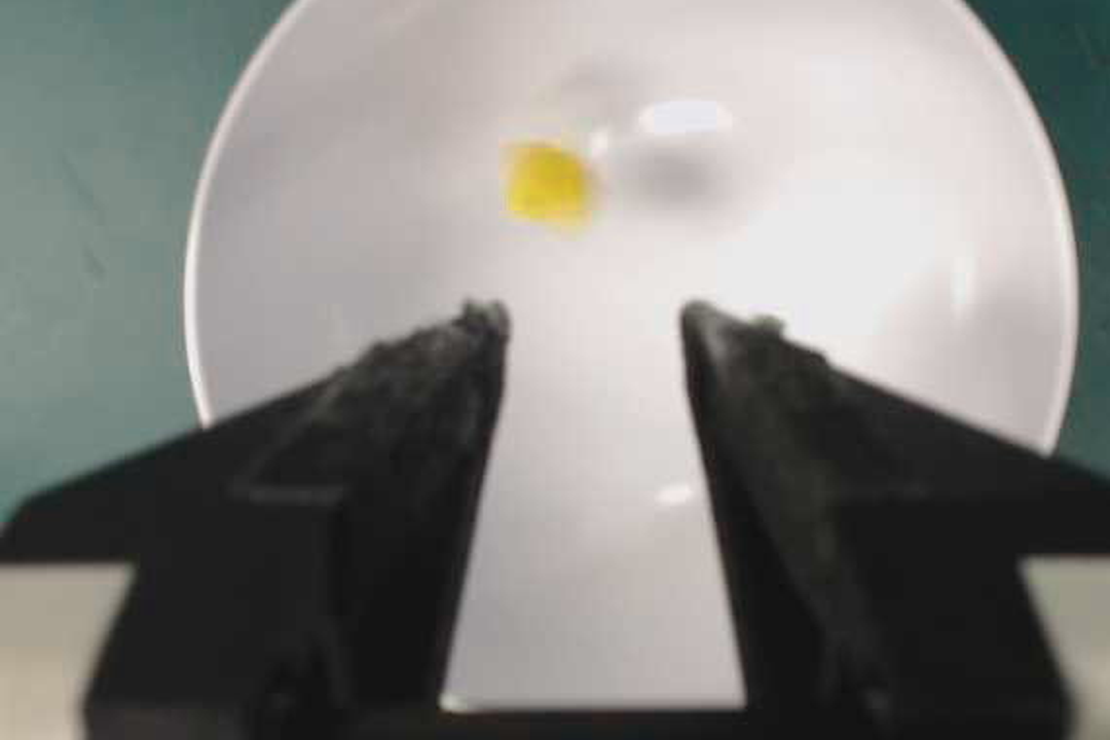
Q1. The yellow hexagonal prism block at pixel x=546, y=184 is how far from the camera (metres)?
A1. Looks like 0.266 m.

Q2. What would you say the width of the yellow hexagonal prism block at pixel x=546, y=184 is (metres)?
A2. Close to 0.018 m.

